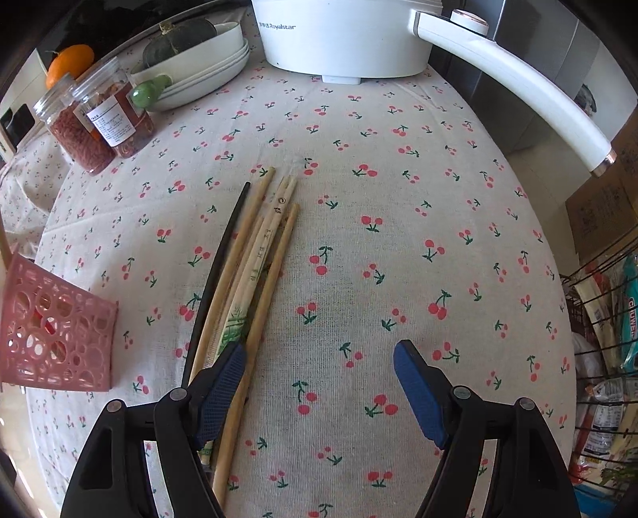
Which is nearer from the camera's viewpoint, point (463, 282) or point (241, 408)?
point (241, 408)

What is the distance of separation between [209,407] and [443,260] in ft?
0.476

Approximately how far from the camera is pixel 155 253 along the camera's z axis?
0.489ft

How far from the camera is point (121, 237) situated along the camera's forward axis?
0.507ft

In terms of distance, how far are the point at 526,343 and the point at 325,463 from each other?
146mm

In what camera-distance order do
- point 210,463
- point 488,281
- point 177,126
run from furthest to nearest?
point 177,126
point 488,281
point 210,463

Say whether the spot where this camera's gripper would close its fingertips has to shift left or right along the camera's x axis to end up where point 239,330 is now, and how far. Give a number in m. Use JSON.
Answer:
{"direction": "left", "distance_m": 0.044}

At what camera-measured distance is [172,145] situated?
0.185m

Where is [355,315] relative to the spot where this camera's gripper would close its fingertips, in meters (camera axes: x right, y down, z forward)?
(0.018, -0.017, 0.002)

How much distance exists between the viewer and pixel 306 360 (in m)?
0.124

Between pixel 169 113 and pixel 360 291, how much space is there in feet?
1.002

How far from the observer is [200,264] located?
0.145 m

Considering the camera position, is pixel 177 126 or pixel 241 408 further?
pixel 177 126

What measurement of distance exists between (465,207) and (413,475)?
181mm

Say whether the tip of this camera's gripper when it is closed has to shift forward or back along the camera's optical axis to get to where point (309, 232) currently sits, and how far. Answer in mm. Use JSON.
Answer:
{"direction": "forward", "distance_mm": 19}

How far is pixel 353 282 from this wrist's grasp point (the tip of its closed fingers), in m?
0.040

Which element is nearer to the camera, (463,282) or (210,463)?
(210,463)

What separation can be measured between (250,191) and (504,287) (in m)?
0.188

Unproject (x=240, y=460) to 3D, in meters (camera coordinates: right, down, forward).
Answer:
(-0.045, 0.101, 0.105)

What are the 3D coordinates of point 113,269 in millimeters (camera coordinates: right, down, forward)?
(-168, -9, 146)

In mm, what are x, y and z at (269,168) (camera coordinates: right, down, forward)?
(-38, -83, 167)

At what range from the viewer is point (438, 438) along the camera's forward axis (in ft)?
0.200

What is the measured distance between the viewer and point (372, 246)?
0.144 m

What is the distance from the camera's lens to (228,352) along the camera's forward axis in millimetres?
102

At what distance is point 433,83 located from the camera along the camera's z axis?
8.31 inches

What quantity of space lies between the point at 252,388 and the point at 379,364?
0.227 feet

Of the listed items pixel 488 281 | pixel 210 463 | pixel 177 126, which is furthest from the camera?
pixel 177 126
